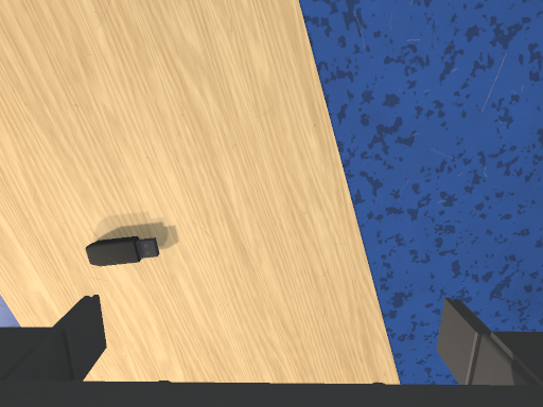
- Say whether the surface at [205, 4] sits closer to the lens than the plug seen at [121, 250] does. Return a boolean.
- True
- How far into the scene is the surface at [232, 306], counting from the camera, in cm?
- 23.3 cm
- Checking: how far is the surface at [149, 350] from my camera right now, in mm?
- 244 mm
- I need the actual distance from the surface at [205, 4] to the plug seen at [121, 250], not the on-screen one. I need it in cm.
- 15.4 cm
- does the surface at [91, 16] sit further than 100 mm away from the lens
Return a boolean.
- True
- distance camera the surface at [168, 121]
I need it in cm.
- 19.6 cm
